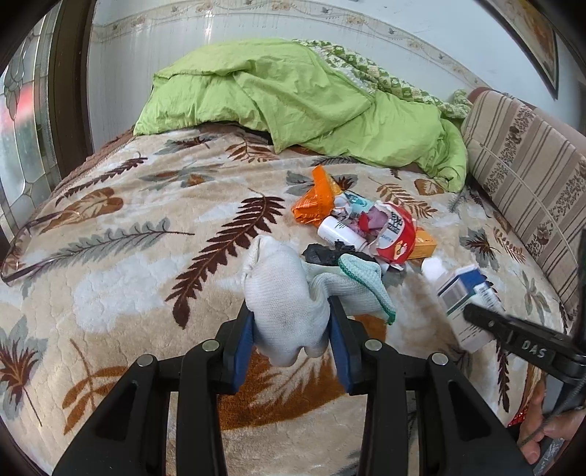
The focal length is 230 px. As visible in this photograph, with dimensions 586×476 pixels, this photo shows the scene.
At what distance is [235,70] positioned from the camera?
0.419 m

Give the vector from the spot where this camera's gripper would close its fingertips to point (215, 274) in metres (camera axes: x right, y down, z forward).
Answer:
(-0.075, -0.005, 0.081)

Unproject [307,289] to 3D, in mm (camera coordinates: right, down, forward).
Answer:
(7, 20, 100)

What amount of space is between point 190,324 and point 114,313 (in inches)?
3.05

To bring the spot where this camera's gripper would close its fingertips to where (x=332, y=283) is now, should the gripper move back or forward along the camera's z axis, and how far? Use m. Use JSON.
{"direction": "back", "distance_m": 0.018}

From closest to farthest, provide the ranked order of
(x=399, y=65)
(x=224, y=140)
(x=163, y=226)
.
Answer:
1. (x=163, y=226)
2. (x=224, y=140)
3. (x=399, y=65)

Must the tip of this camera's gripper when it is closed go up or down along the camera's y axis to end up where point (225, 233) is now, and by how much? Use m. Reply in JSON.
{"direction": "up", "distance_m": 0.047}

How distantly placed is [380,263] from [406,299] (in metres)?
0.054

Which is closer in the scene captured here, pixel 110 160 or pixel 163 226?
pixel 163 226

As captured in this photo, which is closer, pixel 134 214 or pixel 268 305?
pixel 268 305

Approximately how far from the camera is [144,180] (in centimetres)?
33.0

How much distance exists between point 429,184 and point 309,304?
0.650 m

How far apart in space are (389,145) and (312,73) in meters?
0.297

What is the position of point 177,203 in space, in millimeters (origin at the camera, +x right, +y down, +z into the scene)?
(-165, -59, 289)

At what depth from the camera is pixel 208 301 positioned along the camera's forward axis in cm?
18.6

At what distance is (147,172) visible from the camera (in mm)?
353

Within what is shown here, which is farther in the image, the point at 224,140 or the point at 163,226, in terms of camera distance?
the point at 224,140

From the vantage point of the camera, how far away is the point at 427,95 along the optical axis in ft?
1.960

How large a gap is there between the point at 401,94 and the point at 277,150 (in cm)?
56.4

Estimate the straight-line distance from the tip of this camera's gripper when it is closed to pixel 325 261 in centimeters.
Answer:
10.3

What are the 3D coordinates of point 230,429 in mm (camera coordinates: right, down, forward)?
(-42, 123, 108)

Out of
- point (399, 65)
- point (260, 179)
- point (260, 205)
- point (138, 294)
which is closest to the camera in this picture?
point (138, 294)

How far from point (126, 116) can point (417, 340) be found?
1166 millimetres

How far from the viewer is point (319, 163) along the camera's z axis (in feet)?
1.612

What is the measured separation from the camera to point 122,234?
22.5cm

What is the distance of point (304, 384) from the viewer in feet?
0.469

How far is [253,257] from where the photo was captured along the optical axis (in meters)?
0.112
